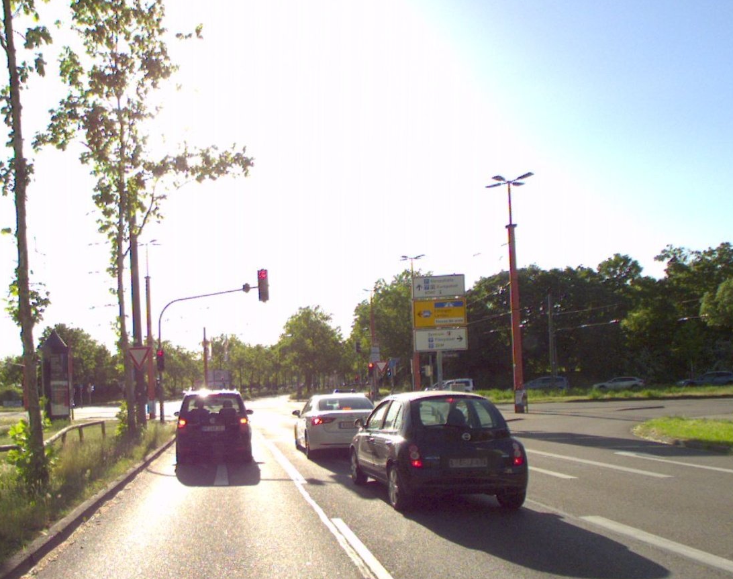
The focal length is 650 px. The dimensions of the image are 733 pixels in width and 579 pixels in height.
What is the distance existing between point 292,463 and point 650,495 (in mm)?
6396

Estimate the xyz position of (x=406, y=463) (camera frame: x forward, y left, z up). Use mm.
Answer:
(8251, -443, -2132)

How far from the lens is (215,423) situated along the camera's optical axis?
13.5m

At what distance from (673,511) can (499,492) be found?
6.38ft

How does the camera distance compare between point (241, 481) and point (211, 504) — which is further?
point (241, 481)

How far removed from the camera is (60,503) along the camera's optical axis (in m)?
7.36

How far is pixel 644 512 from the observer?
8.57 m

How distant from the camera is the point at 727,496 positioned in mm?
9761

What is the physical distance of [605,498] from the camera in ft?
31.3

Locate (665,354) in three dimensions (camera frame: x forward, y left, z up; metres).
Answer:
(77.16, -29.59, -7.27)

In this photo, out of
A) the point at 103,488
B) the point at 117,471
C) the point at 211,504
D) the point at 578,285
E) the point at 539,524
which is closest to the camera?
the point at 539,524

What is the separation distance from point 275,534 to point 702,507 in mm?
5357

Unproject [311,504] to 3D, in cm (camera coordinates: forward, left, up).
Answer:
(859, 76, -284)

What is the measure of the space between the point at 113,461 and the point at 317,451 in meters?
5.18

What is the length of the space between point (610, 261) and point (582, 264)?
2853 millimetres

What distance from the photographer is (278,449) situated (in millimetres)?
16815

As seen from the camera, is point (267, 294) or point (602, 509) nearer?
point (602, 509)

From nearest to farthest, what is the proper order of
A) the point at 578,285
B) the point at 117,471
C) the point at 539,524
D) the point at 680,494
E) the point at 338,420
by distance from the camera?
the point at 539,524
the point at 680,494
the point at 117,471
the point at 338,420
the point at 578,285

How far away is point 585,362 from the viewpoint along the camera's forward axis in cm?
7930

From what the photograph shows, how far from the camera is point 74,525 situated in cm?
650

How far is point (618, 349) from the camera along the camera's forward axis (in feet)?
257

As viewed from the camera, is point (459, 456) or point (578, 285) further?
point (578, 285)

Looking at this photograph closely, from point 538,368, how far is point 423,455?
2993 inches
